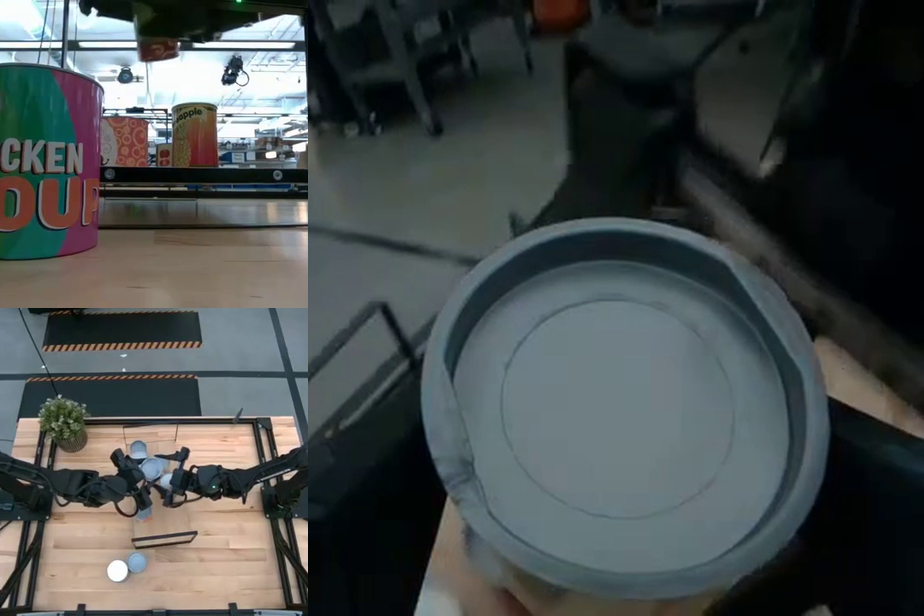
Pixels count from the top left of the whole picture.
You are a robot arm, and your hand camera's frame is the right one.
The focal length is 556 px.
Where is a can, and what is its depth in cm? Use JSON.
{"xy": [623, 411], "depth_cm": 9.7}
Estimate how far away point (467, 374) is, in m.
0.10
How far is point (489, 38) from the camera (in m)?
5.07
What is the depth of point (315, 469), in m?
0.07
